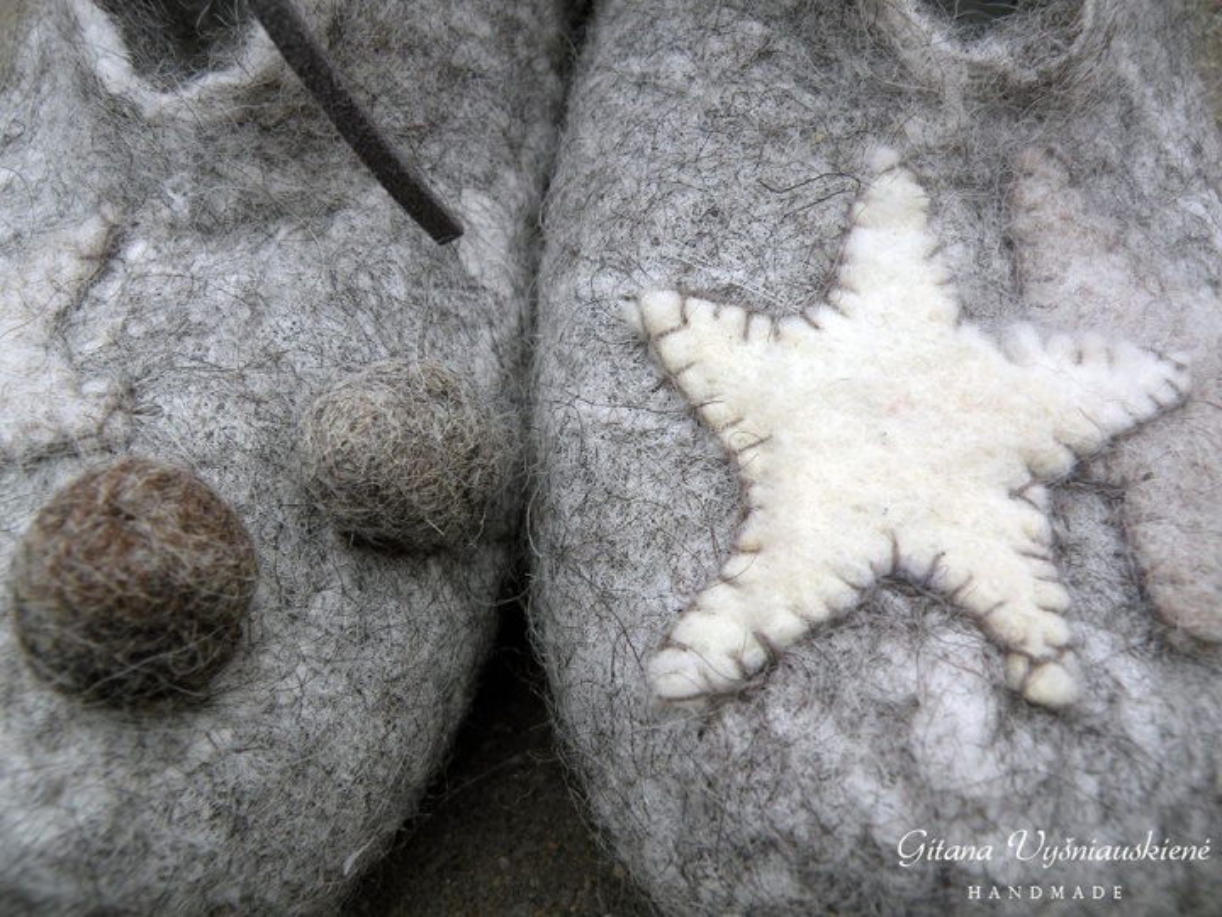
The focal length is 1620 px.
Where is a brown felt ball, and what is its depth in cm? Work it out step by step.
Location: (133, 585)
Edges: (44, 676), (218, 496)
Size in pixels = sqrt((218 - 44)**2 + (676 - 496)**2) = 250 px
Physical size ~ 2.8 cm
Distance from the camera = focal length * physical size / size in pixels = 1620 * 2.8 / 250 = 18.1 cm
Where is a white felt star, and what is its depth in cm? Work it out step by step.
Location: (891, 452)
Edges: (652, 661), (1177, 360)
Size in pixels = sqrt((1177 - 652)**2 + (661 - 360)**2) = 605 px
Physical size ~ 7.6 cm
Distance from the camera = focal length * physical size / size in pixels = 1620 * 7.6 / 605 = 20.4 cm
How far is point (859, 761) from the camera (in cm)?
19.1
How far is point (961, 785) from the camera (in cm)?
18.8
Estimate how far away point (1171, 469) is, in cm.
20.2
